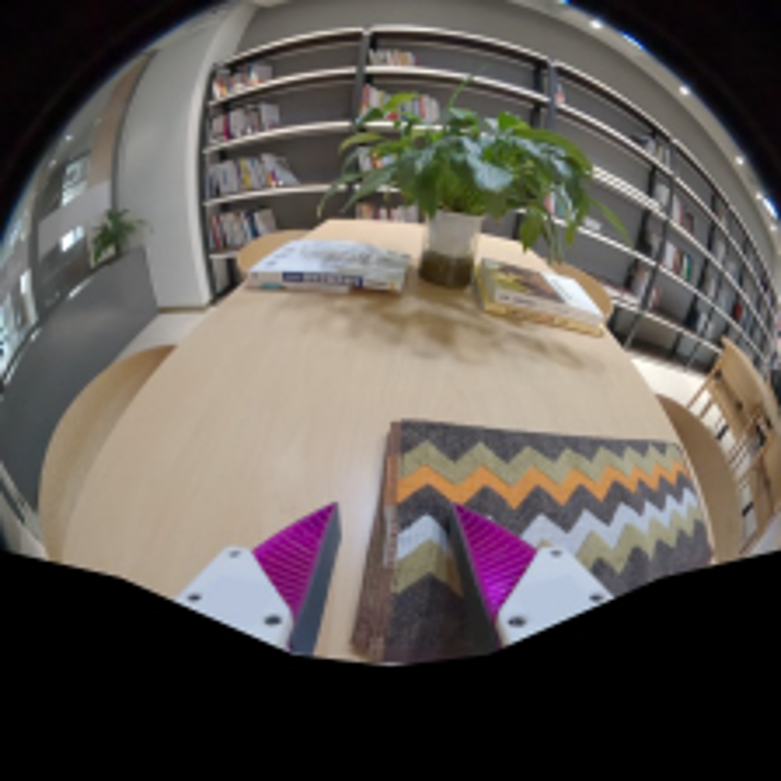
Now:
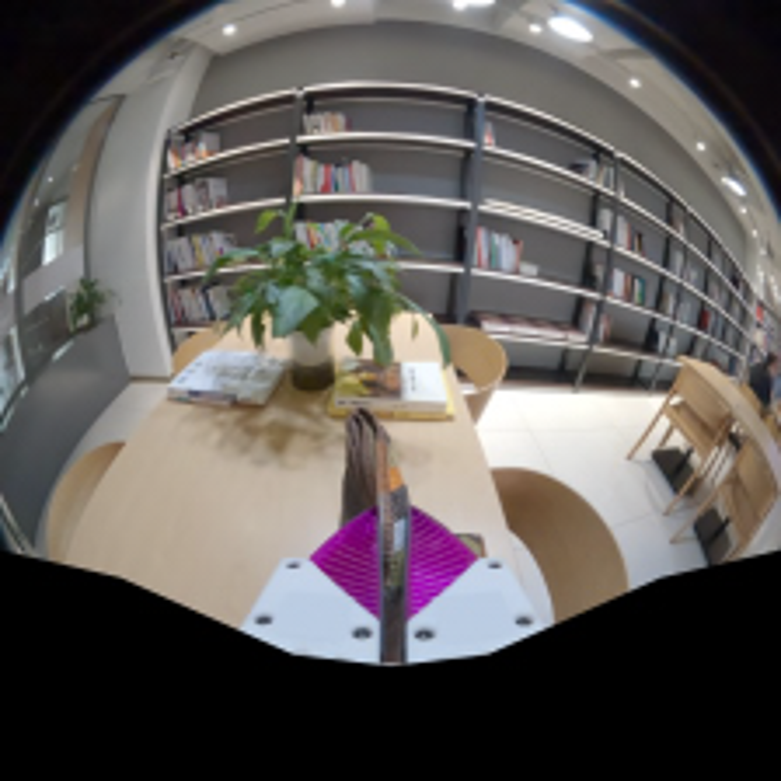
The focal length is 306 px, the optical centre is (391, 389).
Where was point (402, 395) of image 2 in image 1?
[564, 301]
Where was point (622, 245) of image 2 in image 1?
[675, 221]
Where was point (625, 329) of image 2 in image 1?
[671, 302]
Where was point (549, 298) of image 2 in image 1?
[608, 255]
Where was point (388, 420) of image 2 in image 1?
[548, 325]
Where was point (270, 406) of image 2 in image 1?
[407, 295]
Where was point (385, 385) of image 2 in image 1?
[540, 288]
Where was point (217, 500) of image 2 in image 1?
[378, 403]
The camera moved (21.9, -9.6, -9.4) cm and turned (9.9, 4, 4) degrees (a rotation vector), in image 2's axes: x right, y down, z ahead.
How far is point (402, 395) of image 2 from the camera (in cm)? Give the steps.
Same point in image 1: (564, 301)
Lens distortion: too large to triangulate
Estimated depth: about 55.5 cm
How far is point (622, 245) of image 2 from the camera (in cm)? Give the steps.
Same point in image 1: (675, 221)
Lens distortion: too large to triangulate
Estimated depth: about 154.2 cm
